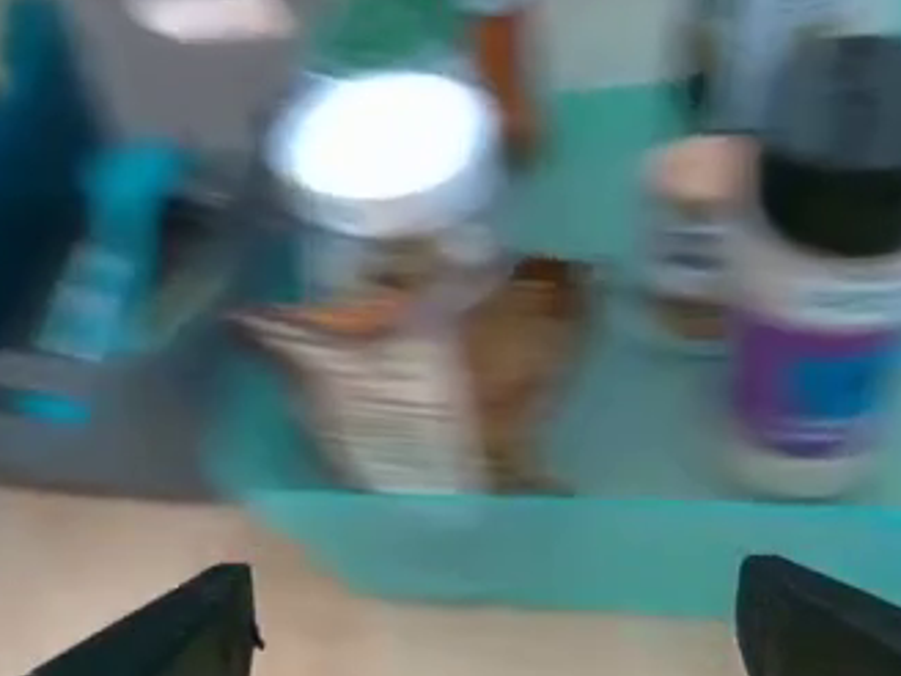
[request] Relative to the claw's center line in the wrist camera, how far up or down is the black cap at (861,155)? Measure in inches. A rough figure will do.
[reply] 2 inches up
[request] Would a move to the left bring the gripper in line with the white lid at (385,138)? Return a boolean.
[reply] true
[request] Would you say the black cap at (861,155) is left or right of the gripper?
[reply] right
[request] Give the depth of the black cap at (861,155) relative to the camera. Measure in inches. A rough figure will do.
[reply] roughly 6 inches
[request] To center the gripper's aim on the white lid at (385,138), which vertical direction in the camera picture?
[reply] up
